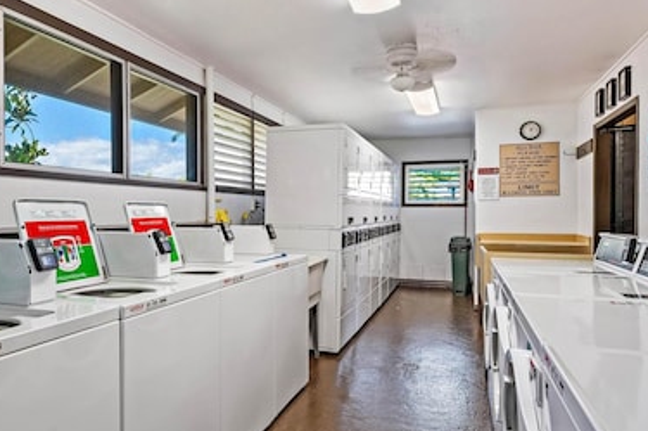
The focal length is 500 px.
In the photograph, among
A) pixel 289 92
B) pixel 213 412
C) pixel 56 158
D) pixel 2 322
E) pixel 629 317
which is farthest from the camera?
pixel 289 92

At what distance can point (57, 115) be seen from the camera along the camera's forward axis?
2.75m

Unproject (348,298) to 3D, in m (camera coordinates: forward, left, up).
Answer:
(4.67, -0.21, -0.78)

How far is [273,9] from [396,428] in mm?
2584

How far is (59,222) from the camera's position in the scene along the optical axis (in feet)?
7.02

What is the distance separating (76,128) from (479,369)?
11.2 feet

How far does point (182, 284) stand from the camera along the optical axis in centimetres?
209

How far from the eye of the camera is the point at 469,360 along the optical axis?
426 centimetres

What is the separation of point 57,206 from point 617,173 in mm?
4735

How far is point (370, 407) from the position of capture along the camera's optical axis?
3.21 metres

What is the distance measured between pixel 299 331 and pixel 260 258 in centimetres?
57

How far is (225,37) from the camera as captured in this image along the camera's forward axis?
138 inches

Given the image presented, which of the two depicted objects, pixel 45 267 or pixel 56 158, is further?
pixel 56 158

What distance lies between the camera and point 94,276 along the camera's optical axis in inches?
86.2

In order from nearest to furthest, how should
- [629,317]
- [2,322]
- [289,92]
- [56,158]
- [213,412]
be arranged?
[2,322], [629,317], [213,412], [56,158], [289,92]

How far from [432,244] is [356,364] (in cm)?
451

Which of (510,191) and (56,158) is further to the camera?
(510,191)

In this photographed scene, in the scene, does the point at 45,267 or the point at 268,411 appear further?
the point at 268,411

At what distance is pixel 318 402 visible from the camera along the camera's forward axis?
3.28 meters

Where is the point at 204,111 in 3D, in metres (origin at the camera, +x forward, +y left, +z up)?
(4.21, 1.03, 0.88)

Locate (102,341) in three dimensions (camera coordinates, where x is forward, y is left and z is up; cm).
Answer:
(148, 69, -39)

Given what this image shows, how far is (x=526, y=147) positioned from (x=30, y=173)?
5.32 m

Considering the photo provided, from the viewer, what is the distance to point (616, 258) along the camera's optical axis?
122 inches
